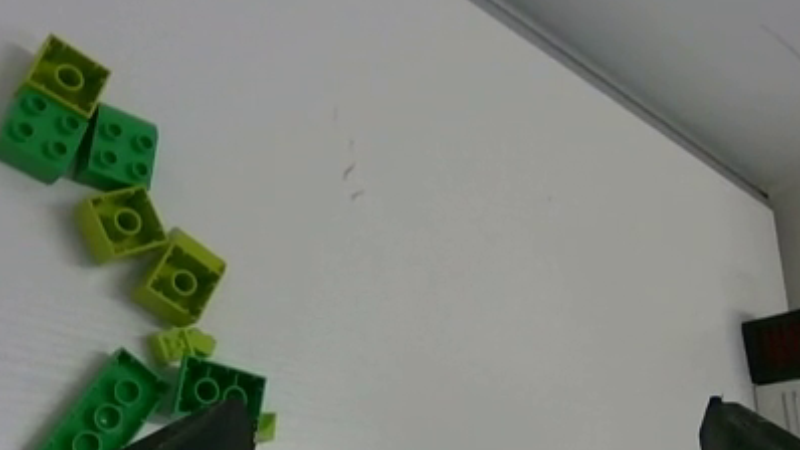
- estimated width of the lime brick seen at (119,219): 3.6 cm.
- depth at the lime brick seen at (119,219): 39.9 cm.
